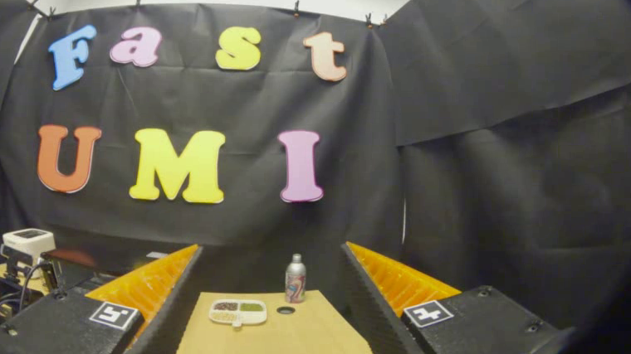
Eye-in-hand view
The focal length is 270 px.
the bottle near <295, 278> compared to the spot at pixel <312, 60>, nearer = The bottle near <295, 278>
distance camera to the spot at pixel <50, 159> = 664 mm
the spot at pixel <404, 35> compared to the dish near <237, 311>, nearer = The dish near <237, 311>
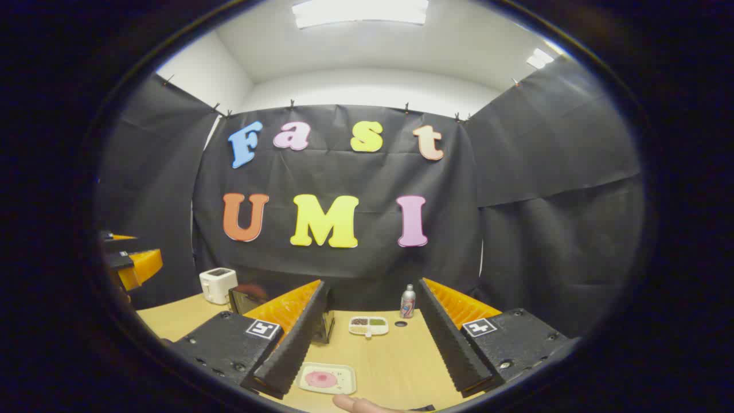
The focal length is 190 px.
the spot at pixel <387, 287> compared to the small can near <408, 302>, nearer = The small can near <408, 302>
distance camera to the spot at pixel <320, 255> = 881 mm
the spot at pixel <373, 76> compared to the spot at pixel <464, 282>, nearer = The spot at pixel <464, 282>
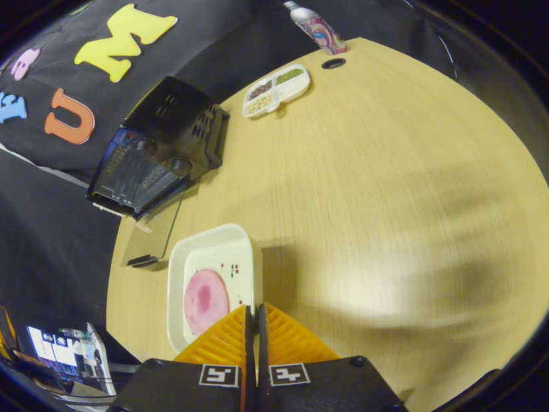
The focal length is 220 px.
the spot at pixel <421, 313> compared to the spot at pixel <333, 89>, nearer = The spot at pixel <421, 313>
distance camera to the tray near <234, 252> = 184 mm
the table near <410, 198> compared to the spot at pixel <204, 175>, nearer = The table near <410, 198>
